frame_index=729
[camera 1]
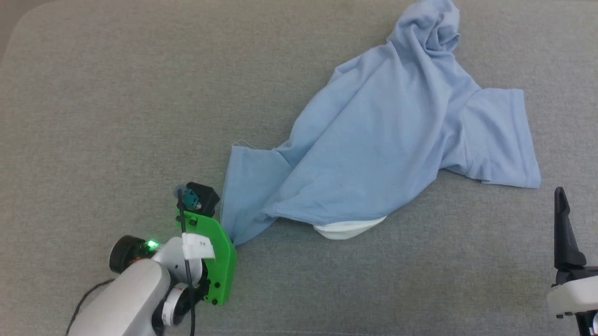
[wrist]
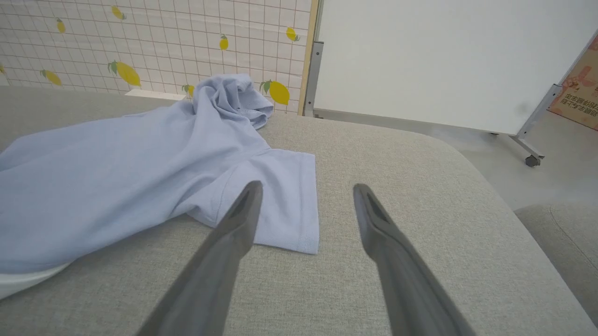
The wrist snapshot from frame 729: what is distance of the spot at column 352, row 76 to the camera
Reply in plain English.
Roughly 1.048 m.

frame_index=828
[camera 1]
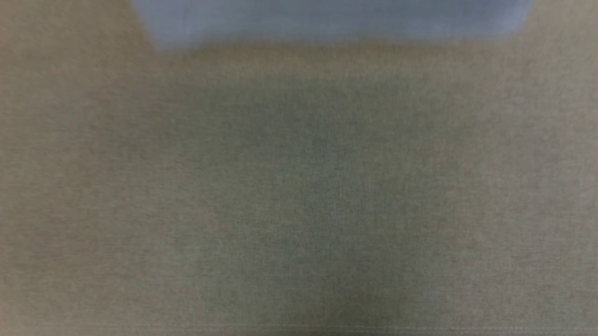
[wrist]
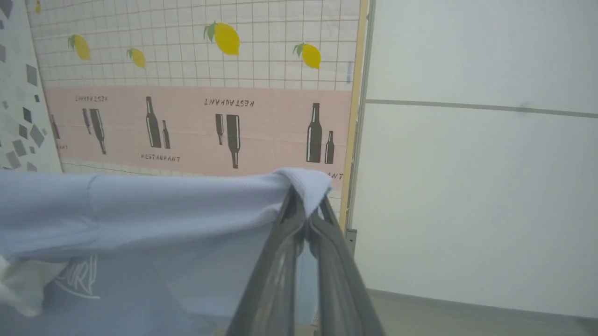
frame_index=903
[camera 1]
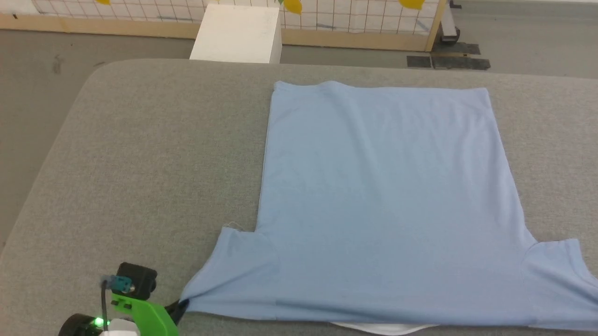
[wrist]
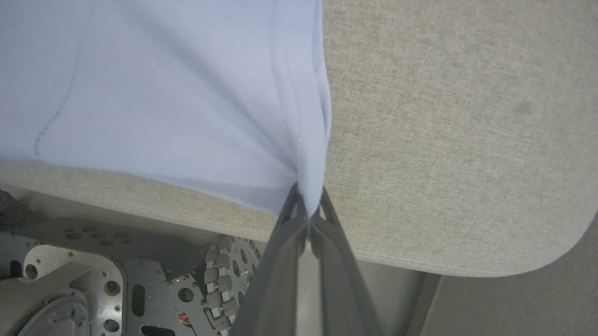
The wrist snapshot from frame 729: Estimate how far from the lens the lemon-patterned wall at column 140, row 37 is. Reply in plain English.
About 0.792 m.

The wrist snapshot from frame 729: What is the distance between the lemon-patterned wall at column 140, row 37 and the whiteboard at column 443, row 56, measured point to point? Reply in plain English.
The distance is about 1.196 m.

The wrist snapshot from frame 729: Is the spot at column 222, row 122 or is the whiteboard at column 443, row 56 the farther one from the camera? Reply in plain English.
The whiteboard at column 443, row 56 is more distant.

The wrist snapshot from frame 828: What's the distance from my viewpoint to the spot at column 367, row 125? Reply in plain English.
Depth: 0.828 m.

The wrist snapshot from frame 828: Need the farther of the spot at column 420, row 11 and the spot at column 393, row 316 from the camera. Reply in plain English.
The more distant is the spot at column 393, row 316.

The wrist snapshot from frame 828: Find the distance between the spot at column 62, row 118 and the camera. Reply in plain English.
It's roughly 0.829 m from the lens.

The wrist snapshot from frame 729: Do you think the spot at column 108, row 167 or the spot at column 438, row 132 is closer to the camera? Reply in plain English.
The spot at column 108, row 167 is closer to the camera.

